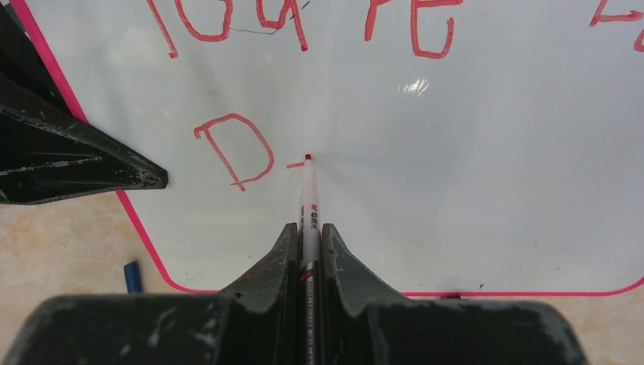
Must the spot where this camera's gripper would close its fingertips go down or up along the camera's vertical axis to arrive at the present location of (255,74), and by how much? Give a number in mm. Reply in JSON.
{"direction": "up", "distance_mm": 74}

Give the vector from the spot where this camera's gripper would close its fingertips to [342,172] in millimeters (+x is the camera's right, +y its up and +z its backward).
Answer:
(16, 28, -51)

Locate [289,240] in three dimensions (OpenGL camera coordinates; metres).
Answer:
(-0.011, -0.019, -0.111)

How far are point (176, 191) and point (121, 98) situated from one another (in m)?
0.065

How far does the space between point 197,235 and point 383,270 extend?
5.88 inches

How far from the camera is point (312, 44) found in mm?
148

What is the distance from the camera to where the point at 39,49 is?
149 mm

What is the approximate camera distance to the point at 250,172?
0.199 m

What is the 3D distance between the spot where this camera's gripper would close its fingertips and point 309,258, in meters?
0.049

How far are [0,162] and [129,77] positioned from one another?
0.082 m

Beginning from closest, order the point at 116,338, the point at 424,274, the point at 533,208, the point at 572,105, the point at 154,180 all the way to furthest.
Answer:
1. the point at 116,338
2. the point at 572,105
3. the point at 154,180
4. the point at 533,208
5. the point at 424,274

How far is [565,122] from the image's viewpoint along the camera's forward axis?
17.6 centimetres

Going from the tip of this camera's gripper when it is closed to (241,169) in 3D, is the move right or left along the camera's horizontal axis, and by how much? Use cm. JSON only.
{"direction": "left", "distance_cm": 4.5}

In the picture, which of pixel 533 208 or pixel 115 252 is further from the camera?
pixel 115 252

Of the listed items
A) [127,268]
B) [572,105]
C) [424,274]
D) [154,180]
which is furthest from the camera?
[127,268]

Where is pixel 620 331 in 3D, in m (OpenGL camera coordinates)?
(0.293, -0.144, -0.320)

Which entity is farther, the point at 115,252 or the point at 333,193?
the point at 115,252

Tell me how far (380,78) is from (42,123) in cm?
16.4

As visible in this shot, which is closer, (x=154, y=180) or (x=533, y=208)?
(x=154, y=180)

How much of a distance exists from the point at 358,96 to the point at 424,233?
0.122 meters

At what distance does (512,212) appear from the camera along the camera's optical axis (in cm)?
22.4

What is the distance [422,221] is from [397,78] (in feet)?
0.362

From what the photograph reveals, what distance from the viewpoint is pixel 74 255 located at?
313mm

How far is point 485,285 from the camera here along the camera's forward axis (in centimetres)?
28.9

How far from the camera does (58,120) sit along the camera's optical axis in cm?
16.1

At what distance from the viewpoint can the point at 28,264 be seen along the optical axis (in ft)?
1.021

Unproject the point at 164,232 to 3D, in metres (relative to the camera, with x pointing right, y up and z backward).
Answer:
(-0.114, -0.034, -0.236)
